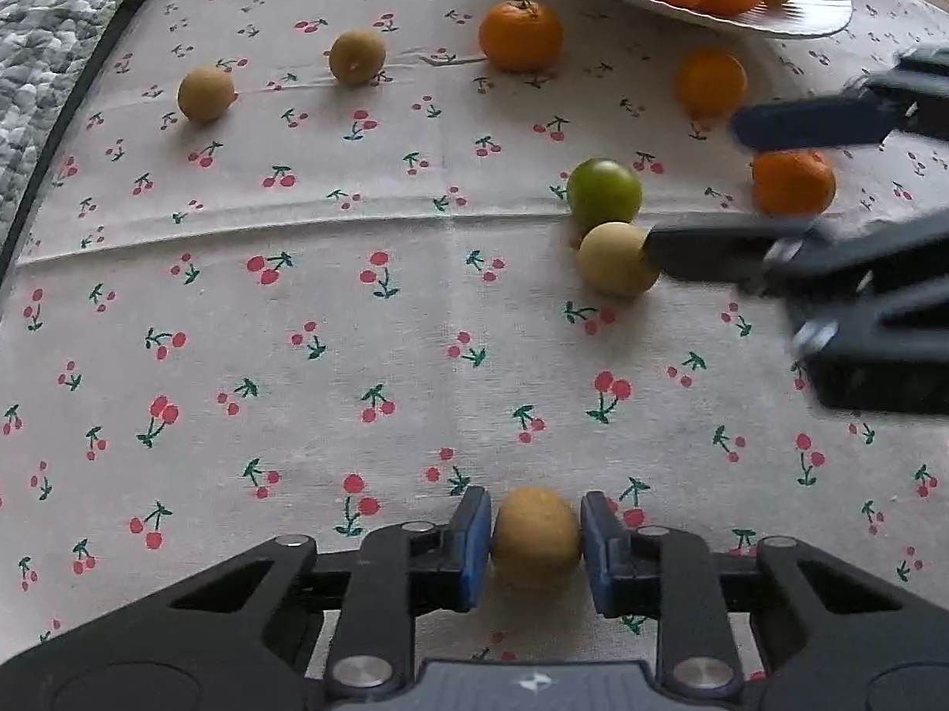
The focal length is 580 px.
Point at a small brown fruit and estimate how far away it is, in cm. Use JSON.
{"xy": [537, 536], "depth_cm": 13.7}
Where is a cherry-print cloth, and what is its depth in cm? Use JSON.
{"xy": [319, 321], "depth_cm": 18.7}
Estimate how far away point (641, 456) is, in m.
0.18
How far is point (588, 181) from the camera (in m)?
0.20
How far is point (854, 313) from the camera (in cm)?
9.3
